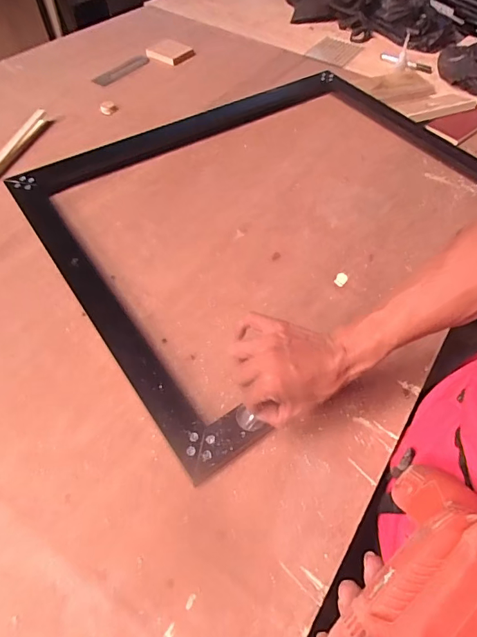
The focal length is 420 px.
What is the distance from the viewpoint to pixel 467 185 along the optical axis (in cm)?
80.9

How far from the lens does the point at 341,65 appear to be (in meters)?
1.087

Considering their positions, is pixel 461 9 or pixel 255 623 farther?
pixel 461 9

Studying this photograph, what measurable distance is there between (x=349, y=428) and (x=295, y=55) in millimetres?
1032

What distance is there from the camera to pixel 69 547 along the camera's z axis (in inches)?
18.24

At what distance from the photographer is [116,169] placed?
81.7 cm

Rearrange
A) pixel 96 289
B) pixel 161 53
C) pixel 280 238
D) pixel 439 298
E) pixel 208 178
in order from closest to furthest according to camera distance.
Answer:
1. pixel 439 298
2. pixel 96 289
3. pixel 280 238
4. pixel 208 178
5. pixel 161 53

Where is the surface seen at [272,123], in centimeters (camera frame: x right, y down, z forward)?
(7.7, -43.2, 92.3)

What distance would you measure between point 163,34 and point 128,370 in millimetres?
1053

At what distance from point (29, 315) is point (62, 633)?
401 mm

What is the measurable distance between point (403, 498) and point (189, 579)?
0.237 m

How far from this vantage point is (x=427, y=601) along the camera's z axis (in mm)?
247

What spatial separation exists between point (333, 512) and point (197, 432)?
0.181 metres

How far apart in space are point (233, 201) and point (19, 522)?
584 mm

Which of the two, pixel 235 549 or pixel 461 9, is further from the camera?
pixel 461 9

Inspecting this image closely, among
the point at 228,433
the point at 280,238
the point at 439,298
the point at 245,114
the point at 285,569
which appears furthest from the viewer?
the point at 245,114

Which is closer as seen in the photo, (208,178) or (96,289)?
(96,289)

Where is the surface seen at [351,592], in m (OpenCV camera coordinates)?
(0.080, 0.192, 0.299)

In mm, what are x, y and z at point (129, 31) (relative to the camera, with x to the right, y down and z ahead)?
(-293, -774, 1131)

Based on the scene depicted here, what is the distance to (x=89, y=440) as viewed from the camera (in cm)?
53.1

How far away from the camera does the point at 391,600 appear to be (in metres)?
0.265

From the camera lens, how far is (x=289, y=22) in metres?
1.228

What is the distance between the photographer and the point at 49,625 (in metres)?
0.424
